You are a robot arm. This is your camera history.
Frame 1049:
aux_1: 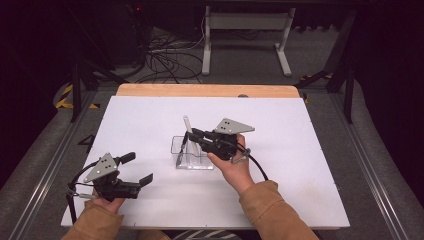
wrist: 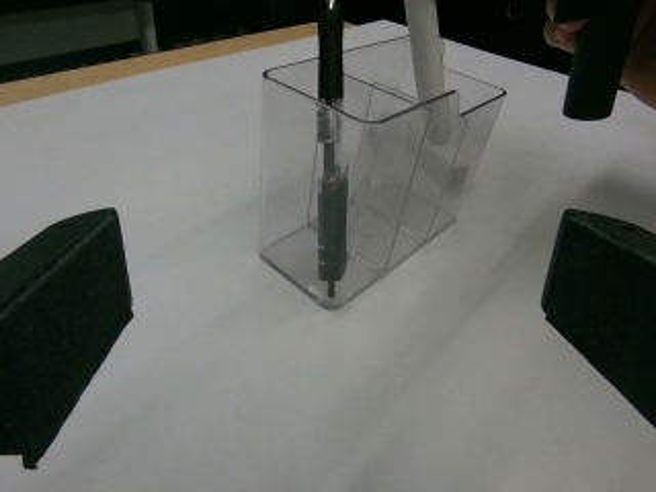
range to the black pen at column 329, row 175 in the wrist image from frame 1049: 180 mm
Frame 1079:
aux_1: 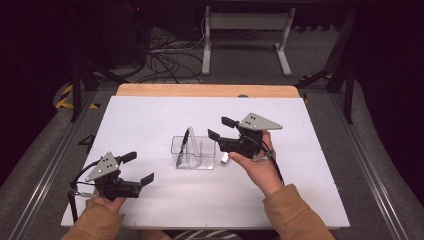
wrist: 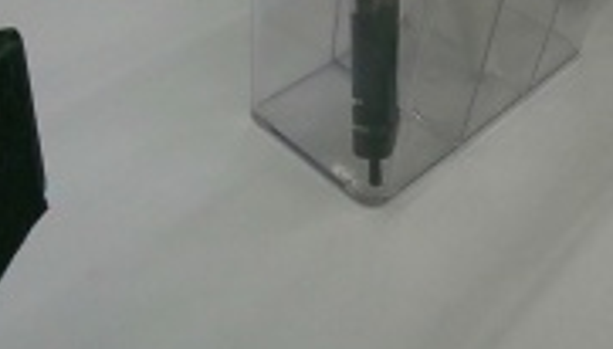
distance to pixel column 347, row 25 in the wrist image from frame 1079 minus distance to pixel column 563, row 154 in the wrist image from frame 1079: -57 mm
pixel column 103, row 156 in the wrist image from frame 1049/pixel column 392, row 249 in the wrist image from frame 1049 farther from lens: pixel column 103, row 156 in the wrist image from frame 1049
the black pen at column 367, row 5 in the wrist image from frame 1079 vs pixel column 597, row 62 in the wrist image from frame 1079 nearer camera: the black pen at column 367, row 5 in the wrist image from frame 1079
